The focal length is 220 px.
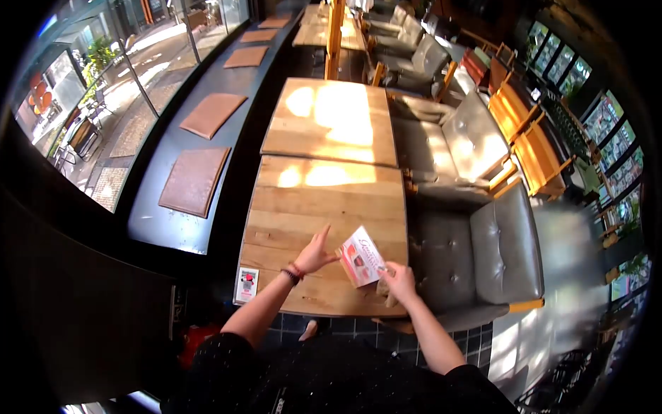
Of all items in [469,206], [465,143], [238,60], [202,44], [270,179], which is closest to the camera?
[270,179]

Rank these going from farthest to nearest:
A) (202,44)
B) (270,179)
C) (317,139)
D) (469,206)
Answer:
(202,44)
(469,206)
(317,139)
(270,179)

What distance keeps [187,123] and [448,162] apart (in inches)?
68.67

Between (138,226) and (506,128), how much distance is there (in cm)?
361.9

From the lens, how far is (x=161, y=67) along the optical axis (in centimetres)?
243.1

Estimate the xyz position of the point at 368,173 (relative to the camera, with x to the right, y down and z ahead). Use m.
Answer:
(0.154, -0.139, 0.889)

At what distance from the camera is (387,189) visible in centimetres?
86.0

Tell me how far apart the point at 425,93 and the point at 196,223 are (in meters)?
2.04

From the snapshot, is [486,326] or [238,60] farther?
[238,60]

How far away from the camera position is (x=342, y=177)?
85.8cm

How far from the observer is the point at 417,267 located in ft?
3.42

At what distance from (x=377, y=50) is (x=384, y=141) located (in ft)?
5.00

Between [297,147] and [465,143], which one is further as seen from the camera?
[465,143]

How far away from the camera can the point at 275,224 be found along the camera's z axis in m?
0.77

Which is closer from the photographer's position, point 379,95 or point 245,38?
point 379,95

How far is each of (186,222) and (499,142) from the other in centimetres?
173.0

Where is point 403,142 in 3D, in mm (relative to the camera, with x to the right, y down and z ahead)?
(465, -411, 1296)

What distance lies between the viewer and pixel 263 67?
1521 millimetres

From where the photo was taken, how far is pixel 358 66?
2706 millimetres

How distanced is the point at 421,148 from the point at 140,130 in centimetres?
216.3

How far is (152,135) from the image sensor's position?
1.07 meters

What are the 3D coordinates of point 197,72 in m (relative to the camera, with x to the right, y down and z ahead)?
(-1.196, -1.220, 1.409)

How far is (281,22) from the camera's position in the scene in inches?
80.50
